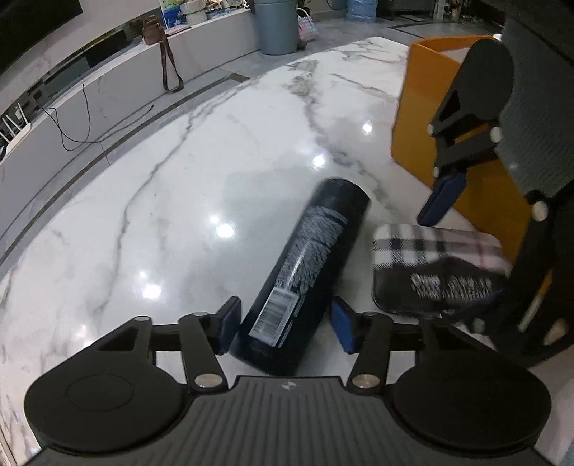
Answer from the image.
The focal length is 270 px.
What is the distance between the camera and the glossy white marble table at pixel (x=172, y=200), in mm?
230
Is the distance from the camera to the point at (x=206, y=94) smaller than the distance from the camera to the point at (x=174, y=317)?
No
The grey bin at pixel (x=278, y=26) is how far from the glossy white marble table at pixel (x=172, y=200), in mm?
1495
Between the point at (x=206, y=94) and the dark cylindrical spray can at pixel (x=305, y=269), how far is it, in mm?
1289
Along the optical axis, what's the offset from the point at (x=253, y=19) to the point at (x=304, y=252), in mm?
-1053
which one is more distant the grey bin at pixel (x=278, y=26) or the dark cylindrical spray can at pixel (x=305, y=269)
grey bin
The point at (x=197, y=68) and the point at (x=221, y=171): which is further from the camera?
point at (x=197, y=68)
